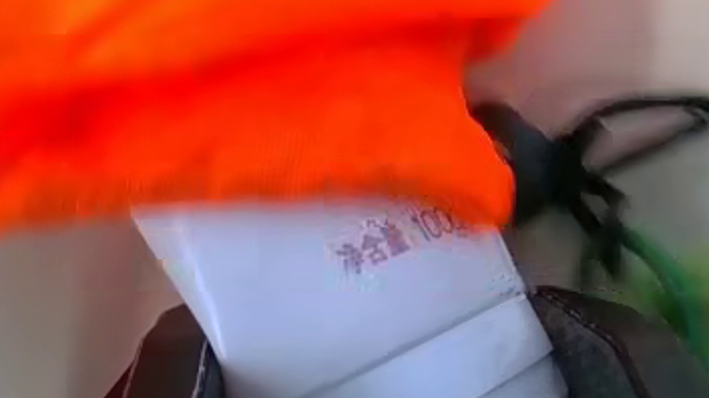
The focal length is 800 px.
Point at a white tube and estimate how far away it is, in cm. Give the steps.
Position in the image: (366, 358)
Edge pixels: (225, 377), (515, 270)
Span in pixels = √((515 − 225)² + (377 − 270)²) = 309 px
Physical span ≈ 3.3 cm
Distance = focal length × physical span ÷ span in pixels = 800 × 3.3 ÷ 309 = 8.5 cm
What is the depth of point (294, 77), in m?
0.087
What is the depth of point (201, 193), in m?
0.080
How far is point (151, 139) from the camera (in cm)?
8.3
